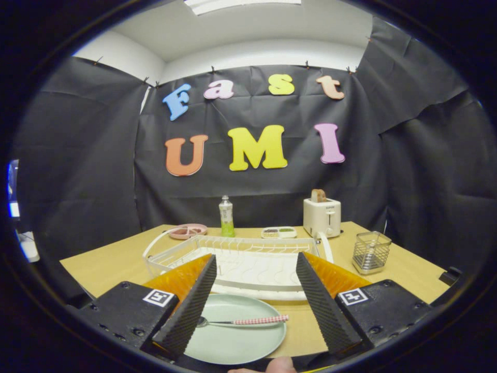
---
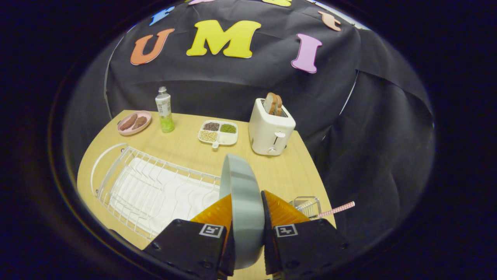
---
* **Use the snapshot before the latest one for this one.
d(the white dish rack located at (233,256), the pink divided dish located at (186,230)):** 0.40m
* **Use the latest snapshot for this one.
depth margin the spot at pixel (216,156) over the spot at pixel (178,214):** 0.21m
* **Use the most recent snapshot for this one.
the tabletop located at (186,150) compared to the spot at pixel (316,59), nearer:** the tabletop located at (186,150)
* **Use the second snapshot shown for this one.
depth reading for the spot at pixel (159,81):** 0.50m
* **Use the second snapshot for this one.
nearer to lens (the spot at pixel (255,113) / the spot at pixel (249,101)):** the spot at pixel (255,113)
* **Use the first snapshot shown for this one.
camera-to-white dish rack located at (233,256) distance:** 0.50m
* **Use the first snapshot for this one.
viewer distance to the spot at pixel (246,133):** 1.02m
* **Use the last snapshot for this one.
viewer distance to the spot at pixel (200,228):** 0.06m
